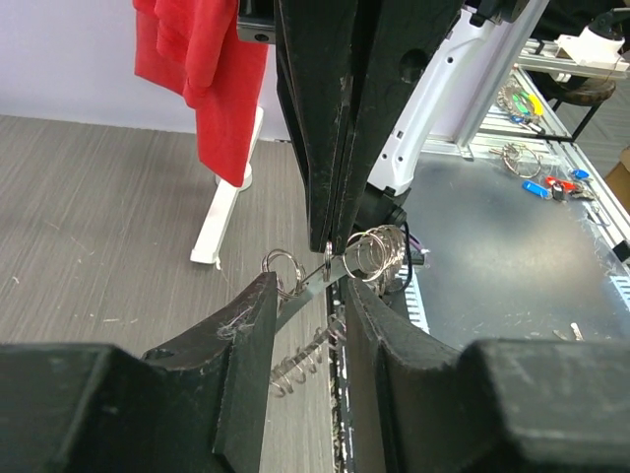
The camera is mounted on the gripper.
> How distant is the point at (x=318, y=37) from the point at (x=177, y=14)? (Unit: centimetres) No need to be exact. Don't use digits.
Thirty-two centimetres
> If I'm looking through this camera, how far away is the point at (x=177, y=14)? (Unit: centimetres) No need to be exact. Don't use digits.
Thirty-five centimetres
> From the viewpoint of this shot, is the point at (x=581, y=40) under 160 centimetres away? Return a boolean.
True
